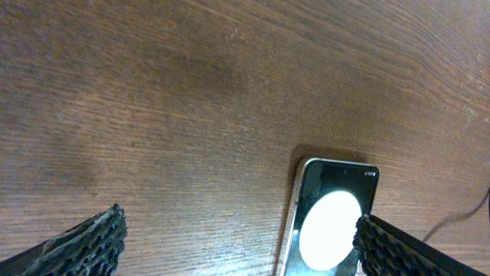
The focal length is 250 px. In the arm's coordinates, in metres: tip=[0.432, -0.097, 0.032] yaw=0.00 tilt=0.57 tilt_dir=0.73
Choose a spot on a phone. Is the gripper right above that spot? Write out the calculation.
Phone: at (334, 190)
Where the gripper would land: (208, 194)
Gap right in the image ≈ 0.084 m
Gap up in the image ≈ -0.006 m
Image right, in the arm's axes = (cos(yaw), sin(yaw)) = (cos(0.00), sin(0.00)) = (1.000, 0.000)
Image up, in the arm's axes = (-sin(yaw), cos(yaw)) = (0.000, 1.000)
Move = gap right × image right + gap up × image up = 0.084 × (1.000, 0.000) + (-0.006) × (0.000, 1.000) = (0.084, -0.006) m
New position = tip + move = (0.432, -0.097) + (0.084, -0.006) = (0.516, -0.103) m
Distance to move = √(0.084² + (-0.006)²) = 0.084 m
Lined up (within 0.02 m)? 0.084 ≥ 0.02, so no
